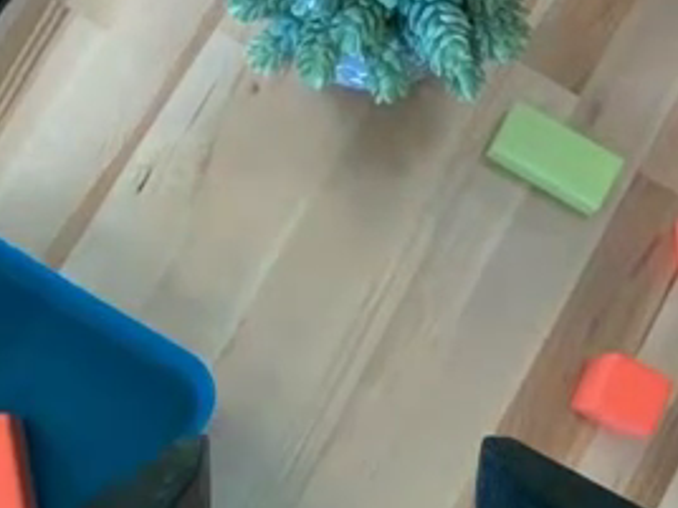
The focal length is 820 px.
the yellow-green block at [545, 152] length:
63 mm
required jaw opening for the yellow-green block at [545, 152]:
33 mm
measured depth of the yellow-green block at [545, 152]:
405 mm
